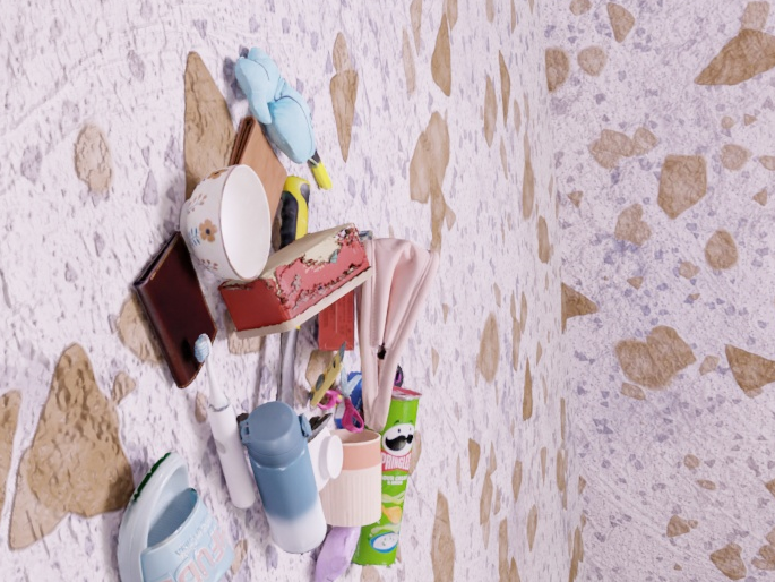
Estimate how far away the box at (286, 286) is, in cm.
110.9
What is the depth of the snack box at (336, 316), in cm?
127.6
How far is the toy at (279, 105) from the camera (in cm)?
117.0
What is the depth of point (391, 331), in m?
1.214
